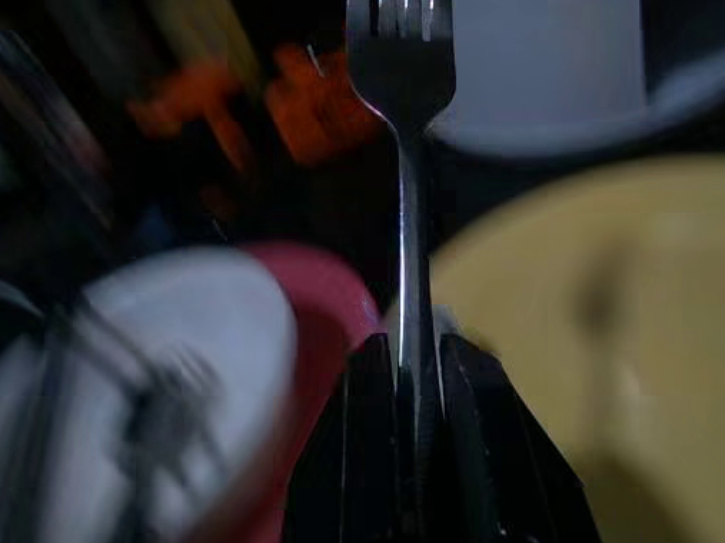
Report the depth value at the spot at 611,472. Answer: 189 millimeters.
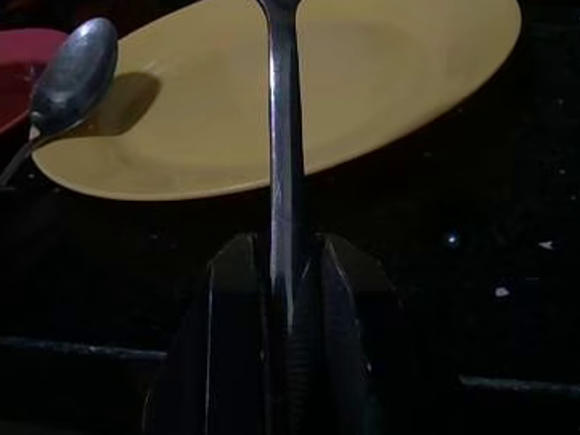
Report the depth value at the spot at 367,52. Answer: 304 millimeters.
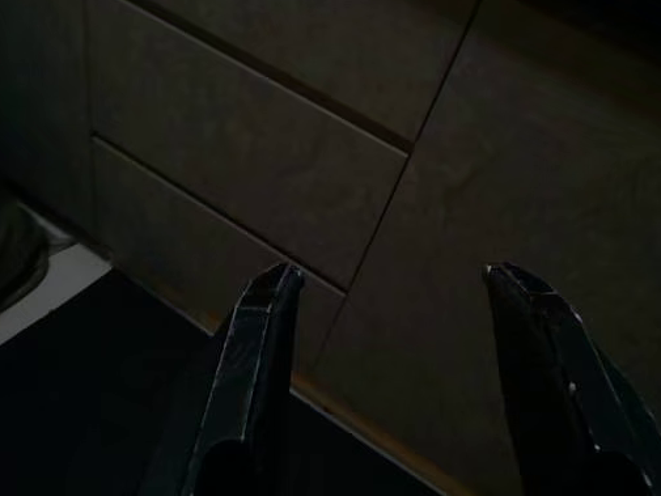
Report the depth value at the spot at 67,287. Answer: 1002 millimeters.
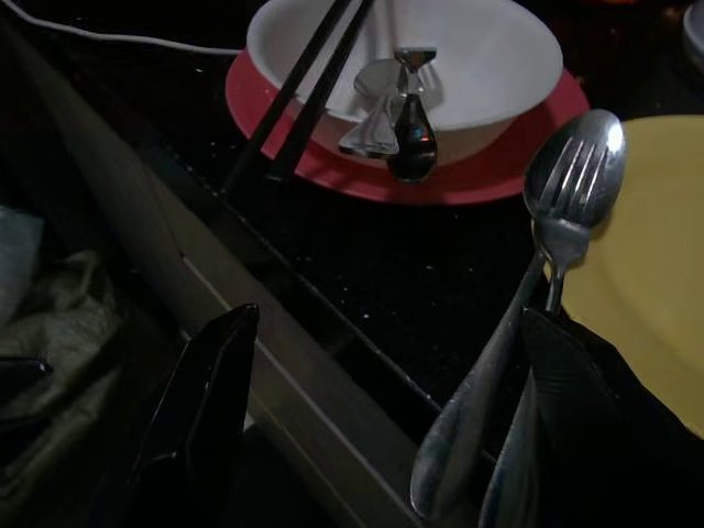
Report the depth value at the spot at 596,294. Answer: 176 millimeters.
